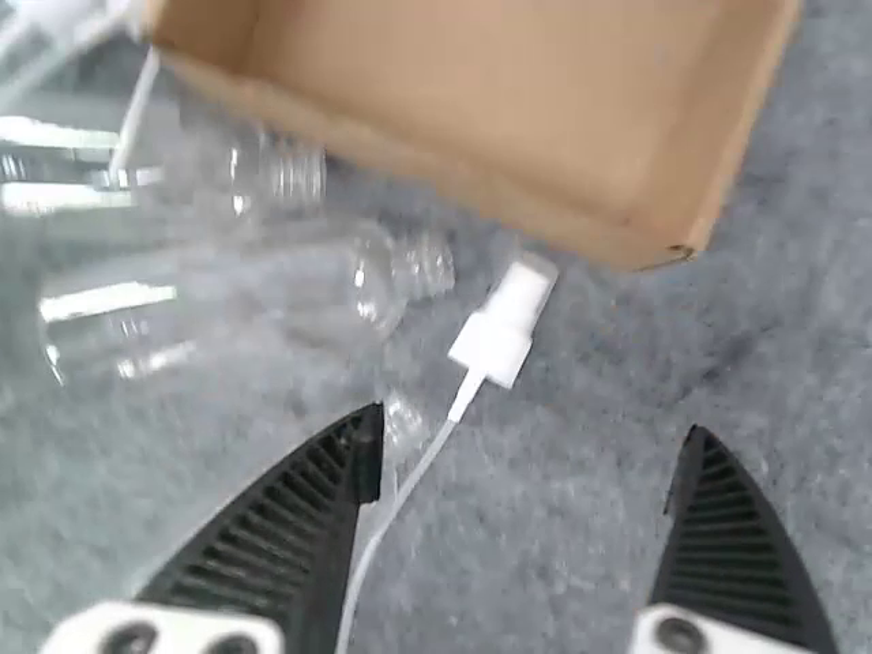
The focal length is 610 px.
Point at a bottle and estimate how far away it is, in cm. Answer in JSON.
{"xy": [331, 282], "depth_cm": 21.2}
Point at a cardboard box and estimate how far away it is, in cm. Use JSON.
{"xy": [589, 121], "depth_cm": 21.7}
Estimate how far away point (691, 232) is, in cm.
16.0
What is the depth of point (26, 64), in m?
0.211
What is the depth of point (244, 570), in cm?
8.6
